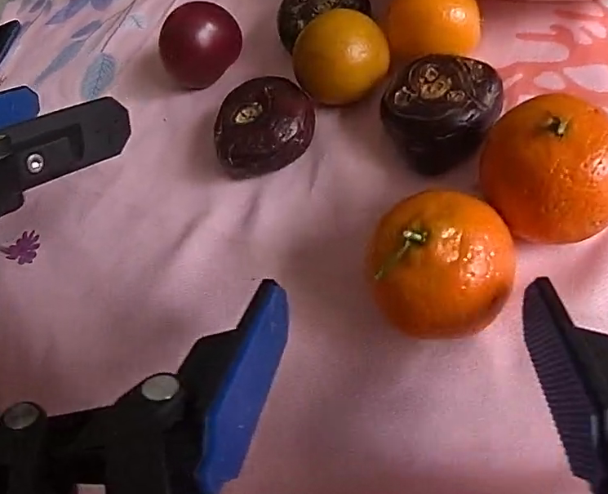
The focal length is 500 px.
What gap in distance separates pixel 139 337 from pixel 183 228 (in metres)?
0.05

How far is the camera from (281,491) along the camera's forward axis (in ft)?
0.45

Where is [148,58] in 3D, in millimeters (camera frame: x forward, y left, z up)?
(262, 92, 102)

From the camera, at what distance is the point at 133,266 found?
0.20m

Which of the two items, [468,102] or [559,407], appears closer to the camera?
[559,407]

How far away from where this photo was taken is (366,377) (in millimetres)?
144

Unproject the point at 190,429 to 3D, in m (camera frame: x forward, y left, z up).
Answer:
(0.080, 0.020, -0.031)

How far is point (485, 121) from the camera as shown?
151 mm

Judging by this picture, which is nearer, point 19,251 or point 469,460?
point 469,460

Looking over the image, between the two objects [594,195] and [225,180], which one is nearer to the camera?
[594,195]

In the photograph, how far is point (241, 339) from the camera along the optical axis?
0.329 ft

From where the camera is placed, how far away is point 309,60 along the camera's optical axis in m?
0.17

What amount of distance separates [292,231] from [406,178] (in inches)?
1.70

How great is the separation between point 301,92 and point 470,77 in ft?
0.21

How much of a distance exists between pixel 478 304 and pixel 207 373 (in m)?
0.07

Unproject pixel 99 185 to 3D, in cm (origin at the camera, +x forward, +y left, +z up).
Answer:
(22.8, 10.0, 2.5)

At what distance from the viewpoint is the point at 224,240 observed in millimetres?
185

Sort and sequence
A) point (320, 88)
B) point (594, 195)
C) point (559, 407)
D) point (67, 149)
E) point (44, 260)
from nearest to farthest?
point (559, 407) < point (594, 195) < point (67, 149) < point (320, 88) < point (44, 260)

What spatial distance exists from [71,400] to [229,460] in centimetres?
12.4

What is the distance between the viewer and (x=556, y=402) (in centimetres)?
8.9

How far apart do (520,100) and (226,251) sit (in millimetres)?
120

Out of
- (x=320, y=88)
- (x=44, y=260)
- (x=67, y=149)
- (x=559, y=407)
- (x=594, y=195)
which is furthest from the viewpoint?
(x=44, y=260)

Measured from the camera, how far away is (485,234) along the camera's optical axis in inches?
4.64
